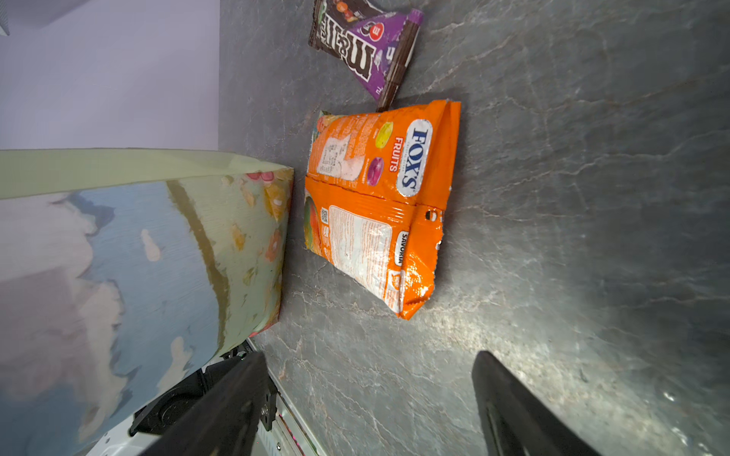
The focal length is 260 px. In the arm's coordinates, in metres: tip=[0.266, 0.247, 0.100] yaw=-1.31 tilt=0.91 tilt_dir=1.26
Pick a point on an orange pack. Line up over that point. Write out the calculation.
Orange pack: pixel (381, 159)
Spot straight below the gripper: (475, 309)
Gap right in the picture ≈ -0.048 m
Gap up in the picture ≈ 0.087 m
Picture right, in the arm's axes = (cos(yaw), sin(yaw)) = (cos(-1.31), sin(-1.31)) = (0.258, -0.966)
Picture up, in the arm's axes = (-sin(yaw), cos(yaw)) = (0.966, 0.258)
Move = gap right * picture right + gap up * picture up = -0.048 * (0.258, -0.966) + 0.087 * (0.966, 0.258) = (0.072, 0.069) m
Goal = tip + move = (0.266, 0.247) + (0.072, 0.069) = (0.338, 0.316) m
Length of the move = sqrt(0.072^2 + 0.069^2) = 0.100 m
Lined up before moving (within 0.02 m)? 0.100 >= 0.02, so no
